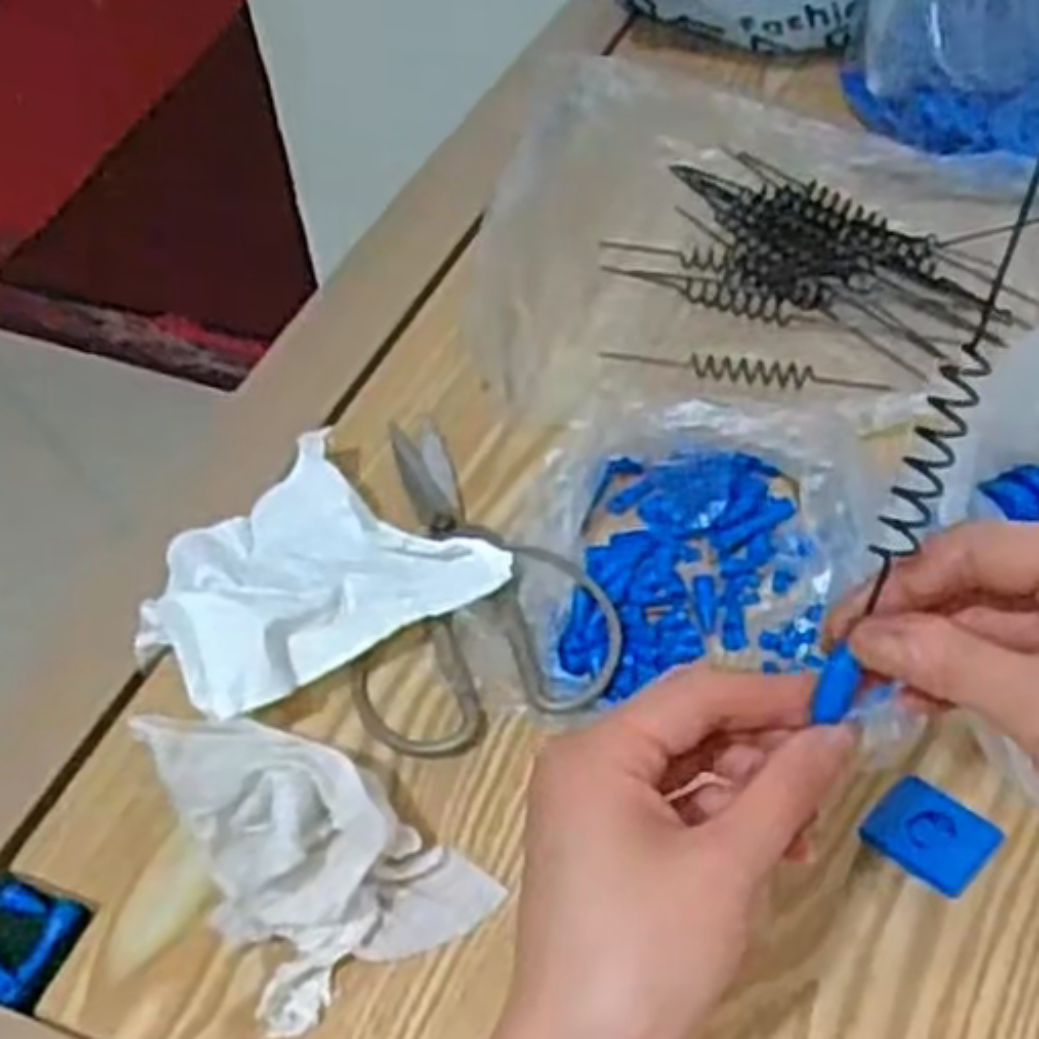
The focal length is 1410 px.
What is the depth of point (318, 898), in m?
0.48
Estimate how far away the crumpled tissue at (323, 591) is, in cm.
57.5
